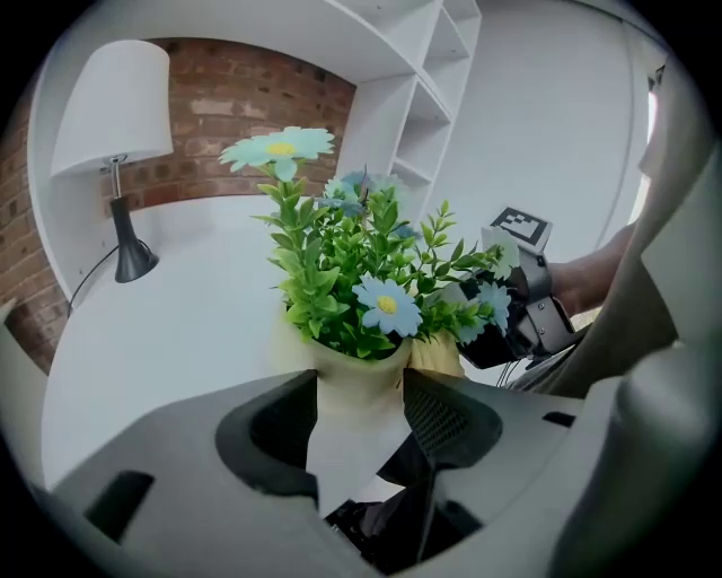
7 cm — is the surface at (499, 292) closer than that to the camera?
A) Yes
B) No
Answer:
B
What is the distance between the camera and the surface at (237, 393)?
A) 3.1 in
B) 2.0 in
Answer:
B
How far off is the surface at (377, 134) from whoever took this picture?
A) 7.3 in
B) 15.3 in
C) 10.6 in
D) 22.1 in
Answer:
B
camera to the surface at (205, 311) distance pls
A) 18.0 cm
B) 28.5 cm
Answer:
A
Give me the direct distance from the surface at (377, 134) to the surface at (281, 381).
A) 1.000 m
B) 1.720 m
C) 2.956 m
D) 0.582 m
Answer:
D
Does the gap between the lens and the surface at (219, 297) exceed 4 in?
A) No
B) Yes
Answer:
B
